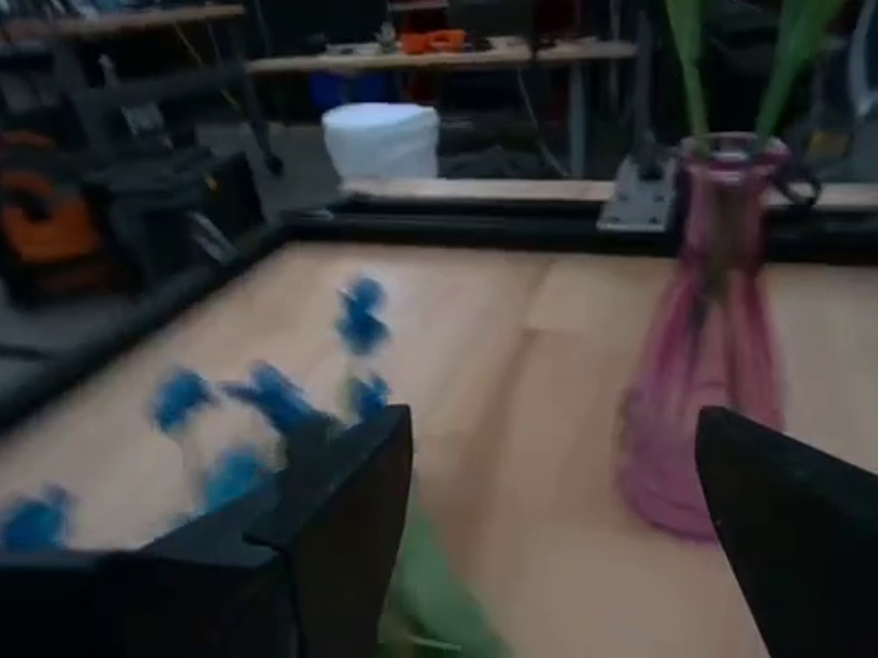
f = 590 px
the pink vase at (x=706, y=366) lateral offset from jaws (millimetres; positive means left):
-59
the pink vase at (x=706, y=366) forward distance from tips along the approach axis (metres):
0.095
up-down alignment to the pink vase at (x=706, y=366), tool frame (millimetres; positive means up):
-26
